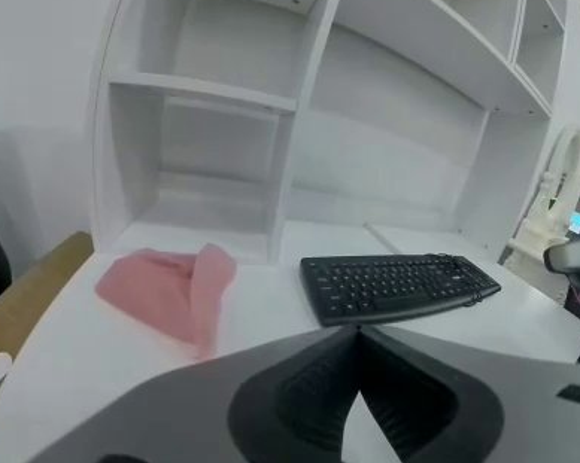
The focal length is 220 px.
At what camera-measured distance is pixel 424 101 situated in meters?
0.513

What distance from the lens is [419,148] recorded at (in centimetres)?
57.8

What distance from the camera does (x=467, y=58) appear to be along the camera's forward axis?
32.0 centimetres

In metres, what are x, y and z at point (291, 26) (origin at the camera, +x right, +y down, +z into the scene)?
(-0.028, -0.460, 0.406)

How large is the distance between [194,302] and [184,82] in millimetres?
267

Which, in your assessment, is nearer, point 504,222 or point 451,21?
point 451,21

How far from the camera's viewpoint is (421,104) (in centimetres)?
51.7

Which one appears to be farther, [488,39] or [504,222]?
[504,222]

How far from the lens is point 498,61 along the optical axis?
0.864ft

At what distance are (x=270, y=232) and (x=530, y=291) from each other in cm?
68.1

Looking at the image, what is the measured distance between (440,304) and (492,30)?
0.655 meters

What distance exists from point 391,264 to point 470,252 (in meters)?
0.395

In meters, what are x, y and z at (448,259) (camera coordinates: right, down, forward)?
(0.357, 0.072, 0.431)

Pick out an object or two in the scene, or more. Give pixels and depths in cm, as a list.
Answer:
- keyboard (398,283): 33.7 cm

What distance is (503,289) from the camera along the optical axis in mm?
377

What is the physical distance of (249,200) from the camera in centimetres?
57.7

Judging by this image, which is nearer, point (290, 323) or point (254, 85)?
point (290, 323)

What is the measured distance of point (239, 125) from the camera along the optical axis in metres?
0.503
